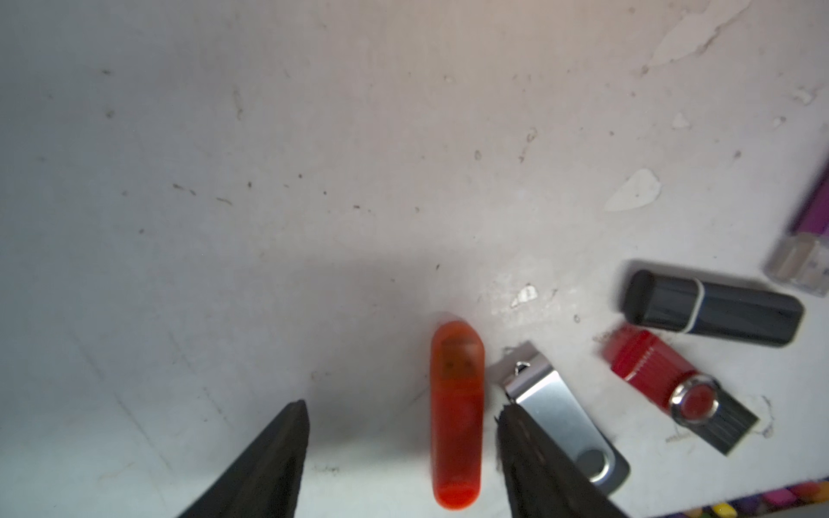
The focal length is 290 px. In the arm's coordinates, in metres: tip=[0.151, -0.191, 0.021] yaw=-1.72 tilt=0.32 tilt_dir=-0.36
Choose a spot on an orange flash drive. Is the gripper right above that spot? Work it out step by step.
Orange flash drive: at (458, 412)
Going straight down, the gripper lands at: (408, 403)
Gap right in the image ~ 0.015 m
Gap up in the image ~ 0.004 m
Image right, in the arm's axes = (cos(yaw), sin(yaw)) = (cos(-1.72), sin(-1.72)) = (-0.149, -0.989)
Image up, in the arm's axes = (-sin(yaw), cos(yaw)) = (0.989, -0.149)
Move = gap right * image right + gap up * image up = 0.015 * (-0.149, -0.989) + 0.004 * (0.989, -0.149) = (0.002, -0.015) m
Goal = tip + move = (0.151, -0.191) + (0.002, -0.015) = (0.153, -0.206) m
Length of the move = sqrt(0.002**2 + (-0.015)**2) = 0.015 m
Lined up (within 0.02 m)? 0.015 < 0.02, so yes
